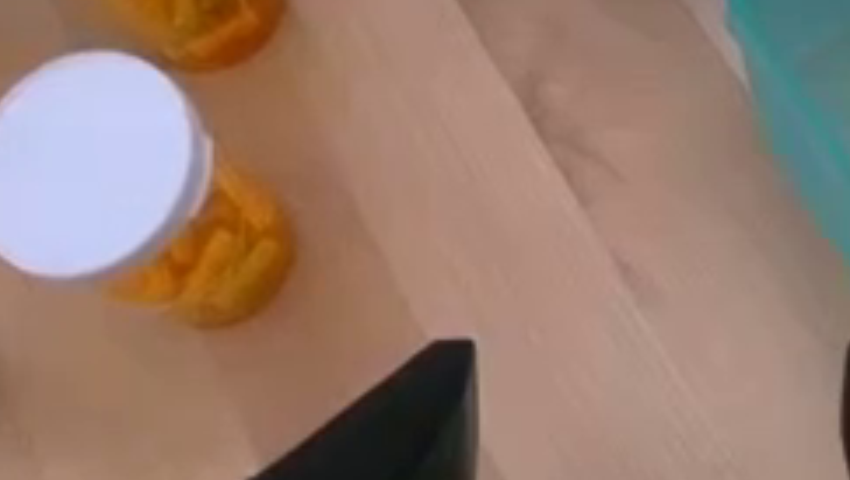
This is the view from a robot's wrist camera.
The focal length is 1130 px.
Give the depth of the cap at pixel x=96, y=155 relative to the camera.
0.203 meters
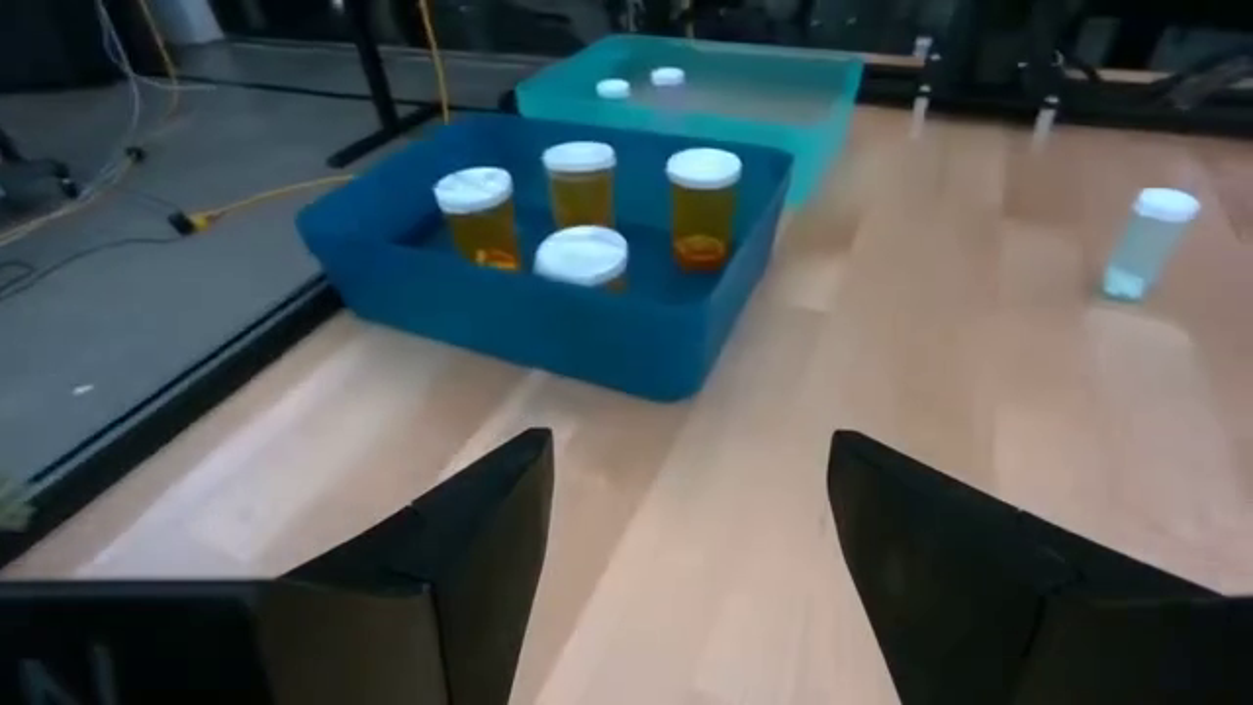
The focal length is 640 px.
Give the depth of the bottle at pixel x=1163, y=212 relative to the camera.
0.340 meters
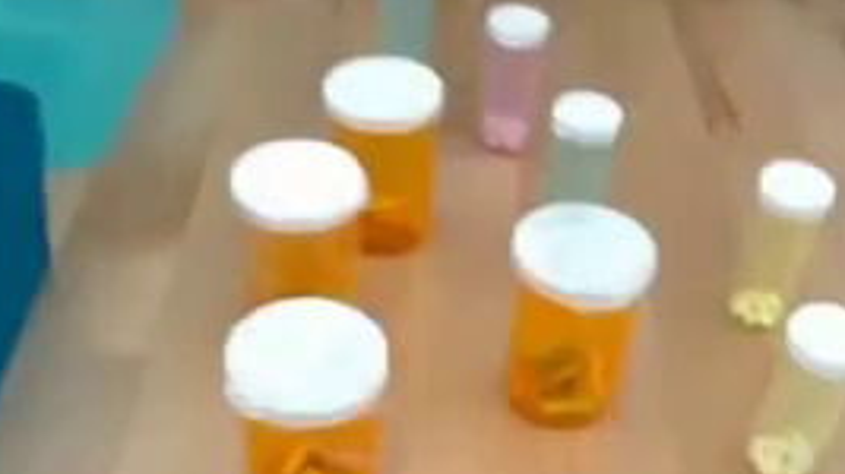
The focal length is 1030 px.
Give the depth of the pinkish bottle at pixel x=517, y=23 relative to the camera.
0.442 meters
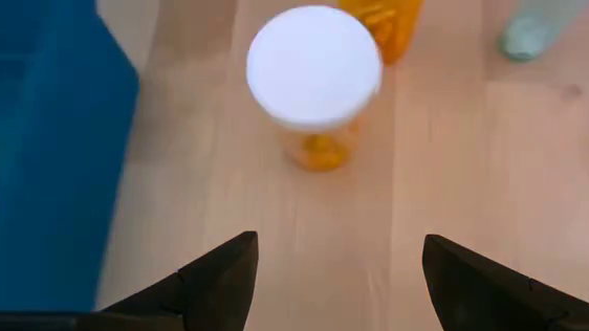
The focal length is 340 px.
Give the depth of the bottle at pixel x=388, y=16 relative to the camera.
0.154 meters
